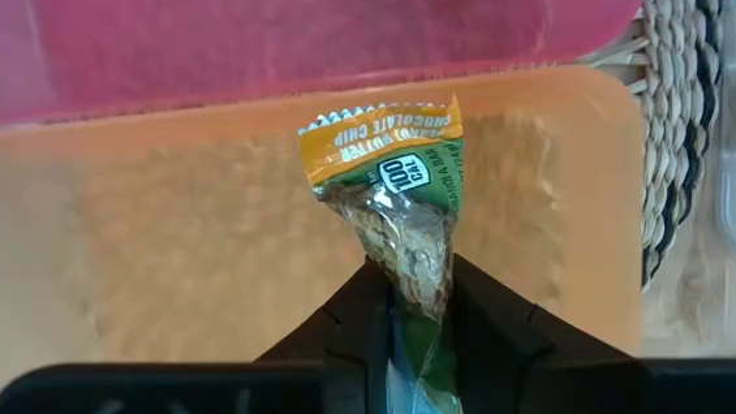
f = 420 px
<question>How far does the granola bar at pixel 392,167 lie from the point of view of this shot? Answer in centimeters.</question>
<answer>8.9 centimeters</answer>
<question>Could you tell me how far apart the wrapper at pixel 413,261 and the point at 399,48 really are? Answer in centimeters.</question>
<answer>12.0 centimeters</answer>
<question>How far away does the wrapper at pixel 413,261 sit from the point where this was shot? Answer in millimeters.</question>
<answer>87 millimeters</answer>
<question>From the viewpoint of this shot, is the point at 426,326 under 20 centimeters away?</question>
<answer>yes</answer>
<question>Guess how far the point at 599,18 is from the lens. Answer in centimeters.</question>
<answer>15.9 centimeters</answer>
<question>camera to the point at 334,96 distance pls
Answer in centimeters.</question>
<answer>18.5 centimeters</answer>
